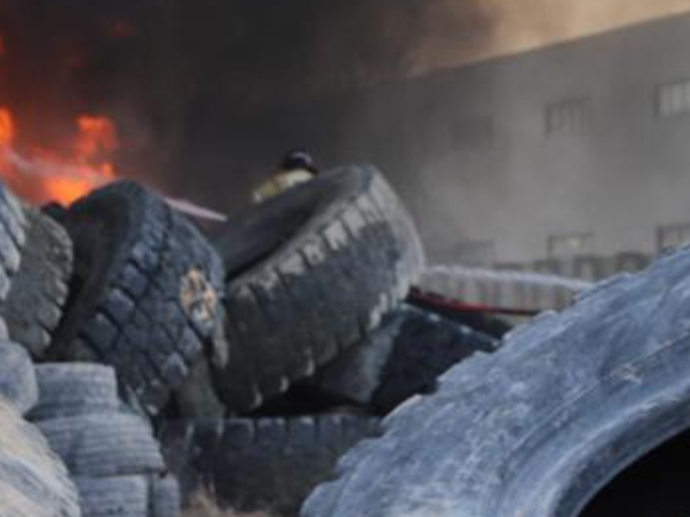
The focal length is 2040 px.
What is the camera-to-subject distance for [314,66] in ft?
107

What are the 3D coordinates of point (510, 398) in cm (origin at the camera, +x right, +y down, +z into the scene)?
(34, 29, 420)

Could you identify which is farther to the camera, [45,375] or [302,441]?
[302,441]

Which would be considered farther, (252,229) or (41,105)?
(41,105)

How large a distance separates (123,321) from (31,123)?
19867mm

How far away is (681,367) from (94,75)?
25.9 m

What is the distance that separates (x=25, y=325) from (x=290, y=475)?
1.57 metres

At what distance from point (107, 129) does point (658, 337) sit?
27.3m

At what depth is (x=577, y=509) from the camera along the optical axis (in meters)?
4.07

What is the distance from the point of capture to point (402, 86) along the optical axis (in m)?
33.0

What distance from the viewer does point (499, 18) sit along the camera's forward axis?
1265 inches

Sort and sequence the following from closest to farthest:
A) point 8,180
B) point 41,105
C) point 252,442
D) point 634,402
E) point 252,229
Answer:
point 634,402 → point 252,442 → point 252,229 → point 8,180 → point 41,105

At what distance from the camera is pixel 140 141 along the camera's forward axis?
3228cm

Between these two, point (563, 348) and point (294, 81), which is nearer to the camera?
point (563, 348)

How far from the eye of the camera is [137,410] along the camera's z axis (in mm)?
8842

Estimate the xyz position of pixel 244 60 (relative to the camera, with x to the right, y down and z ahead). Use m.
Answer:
(-1.52, -3.04, 31.45)

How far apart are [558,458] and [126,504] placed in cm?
353

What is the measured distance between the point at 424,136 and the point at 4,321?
25.3 m

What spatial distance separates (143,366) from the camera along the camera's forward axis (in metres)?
9.00

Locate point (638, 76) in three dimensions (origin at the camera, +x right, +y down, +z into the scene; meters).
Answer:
(4.23, -2.63, 29.23)

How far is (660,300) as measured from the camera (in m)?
4.25

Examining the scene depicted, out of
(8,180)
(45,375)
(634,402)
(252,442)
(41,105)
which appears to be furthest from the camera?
(41,105)

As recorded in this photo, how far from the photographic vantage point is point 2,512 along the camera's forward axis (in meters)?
5.34
